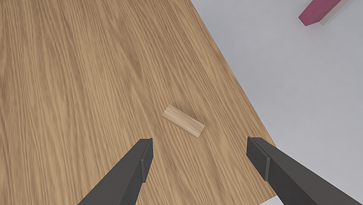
Question: So how far away from us is point (43, 179) in this picture?
Answer: 0.385 meters

Question: Quick one: depth of the block at (183, 121)?
Answer: 0.417 meters

Question: Let me know the depth of point (200, 125).
Answer: 0.416 meters

Question: Could you estimate how far point (2, 93) is from the camera?
Answer: 0.451 meters

Question: What is the range offset of point (290, 61) behind point (218, 164)?
Answer: 1.111 meters

Question: Depth estimate for point (319, 123), please.
Answer: 1.331 meters

